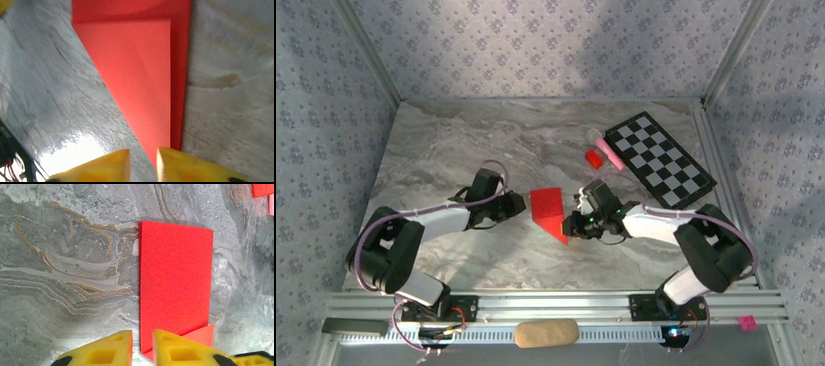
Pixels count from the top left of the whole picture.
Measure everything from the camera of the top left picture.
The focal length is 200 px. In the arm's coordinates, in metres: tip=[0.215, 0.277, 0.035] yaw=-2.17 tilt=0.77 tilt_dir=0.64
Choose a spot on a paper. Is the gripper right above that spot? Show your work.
Paper: pixel (137, 63)
Spot straight below the gripper: (168, 141)
Error right in the picture ≈ -0.020 m
Error up in the picture ≈ 0.042 m
Picture right, in the arm's axes = (cos(yaw), sin(yaw)) = (cos(-2.17), sin(-2.17)) = (-0.564, -0.826)
Picture up, in the arm's axes = (-sin(yaw), cos(yaw)) = (0.826, -0.564)
Move = error right × picture right + error up × picture up = -0.020 × (-0.564, -0.826) + 0.042 × (0.826, -0.564) = (0.046, -0.007) m
New position = tip + move = (0.215, 0.277) + (0.046, -0.007) = (0.261, 0.270) m
Distance to move = √(0.046² + (-0.007)²) = 0.047 m
Lined up (within 0.02 m)? 0.047 ≥ 0.02, so no
